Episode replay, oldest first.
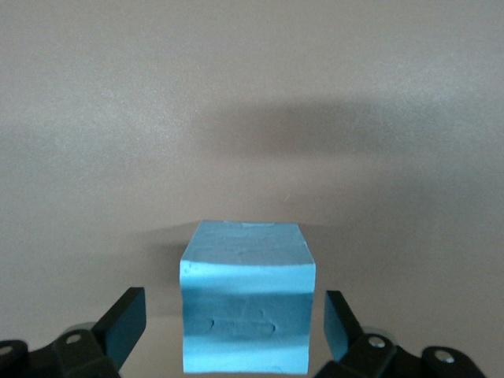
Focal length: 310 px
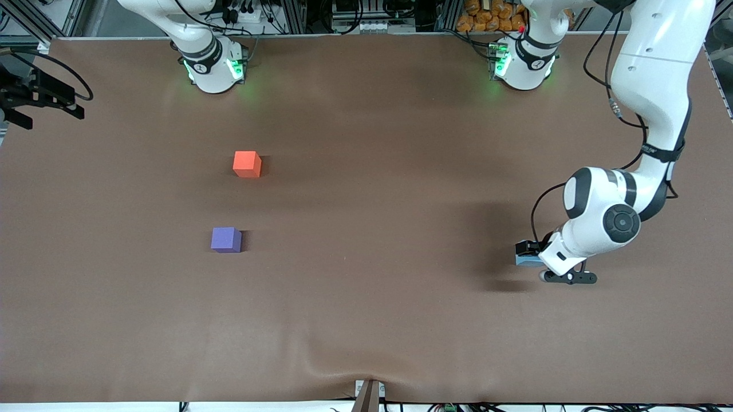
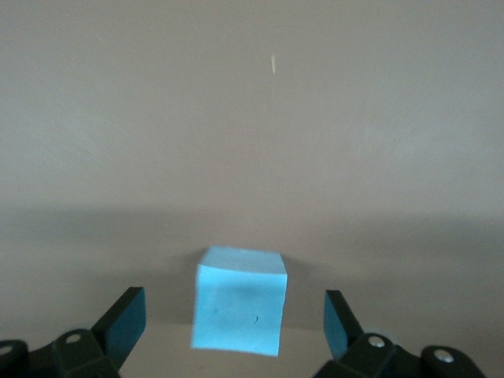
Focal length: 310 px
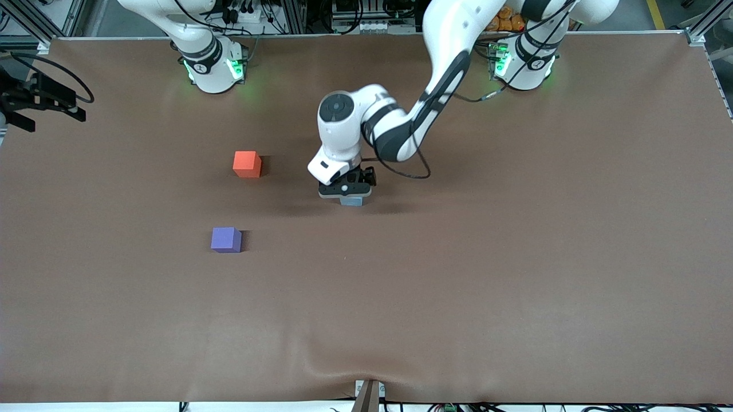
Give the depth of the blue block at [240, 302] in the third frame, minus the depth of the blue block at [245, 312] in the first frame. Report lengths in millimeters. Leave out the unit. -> 49
